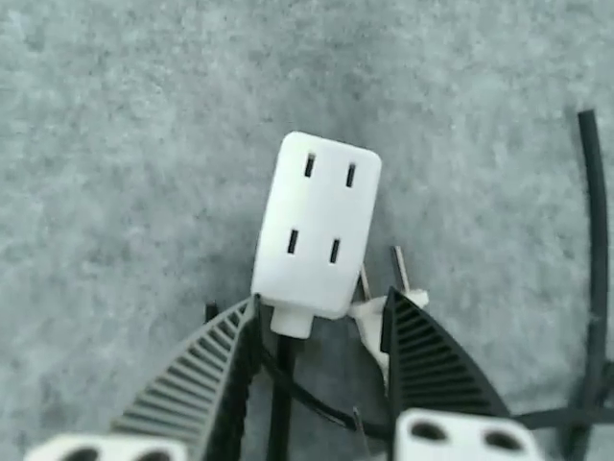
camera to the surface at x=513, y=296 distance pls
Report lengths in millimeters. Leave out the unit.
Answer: 150
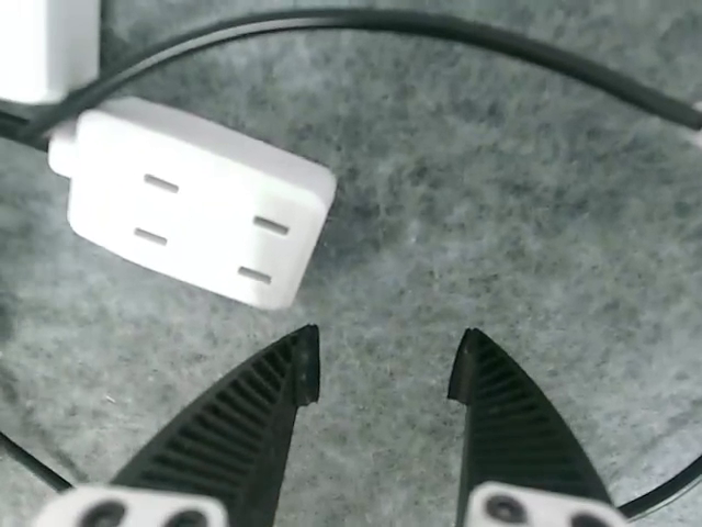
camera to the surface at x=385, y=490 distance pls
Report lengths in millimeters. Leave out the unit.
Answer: 163
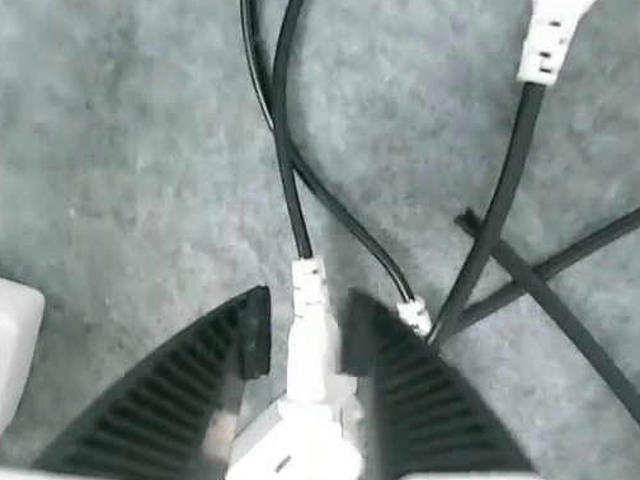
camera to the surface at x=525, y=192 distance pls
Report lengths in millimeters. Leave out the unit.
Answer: 155
